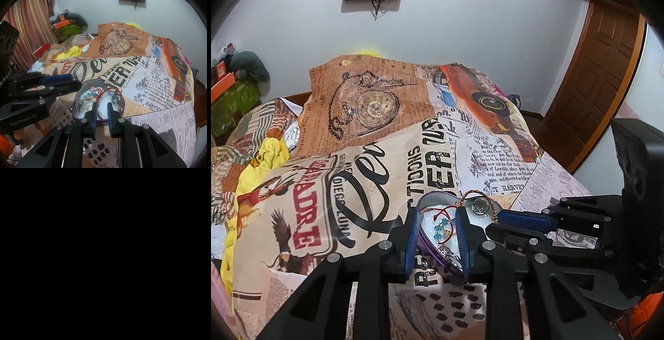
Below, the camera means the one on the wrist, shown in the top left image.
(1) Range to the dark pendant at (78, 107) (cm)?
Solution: 14.3 cm.
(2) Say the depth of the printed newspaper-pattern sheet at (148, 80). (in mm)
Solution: 202 mm.
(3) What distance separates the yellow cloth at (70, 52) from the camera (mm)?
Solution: 496 mm.
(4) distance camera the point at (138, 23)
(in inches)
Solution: 33.3 in.
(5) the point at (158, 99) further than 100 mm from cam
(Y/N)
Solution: Y.
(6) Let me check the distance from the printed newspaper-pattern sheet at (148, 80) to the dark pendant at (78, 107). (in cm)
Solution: 19.9 cm.
